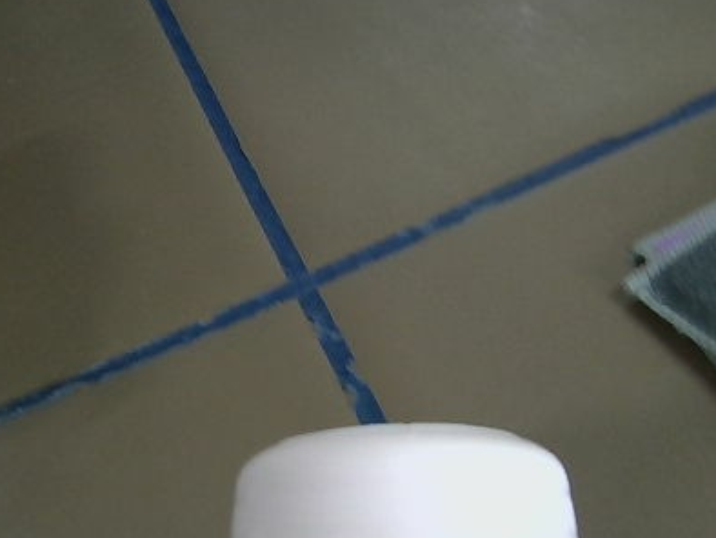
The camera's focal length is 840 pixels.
Along the viewing direction, how far away is the surface at (258, 355) in centimeters? Number only. 34.8
Which is farther away in this picture, the surface at (364, 19) or the surface at (713, 160)? surface at (364, 19)
I want to know how far the surface at (418, 506) is from the camera. Answer in centimeters. Number only. 11.6
What's the depth to the surface at (533, 433) in centimeters? Number only. 30.8
So how far away from us is the surface at (320, 298) in this picture in centimeters? Number only. 36.2
Let me know the depth of the surface at (457, 455). Answer in centimeters. Number only. 12.0
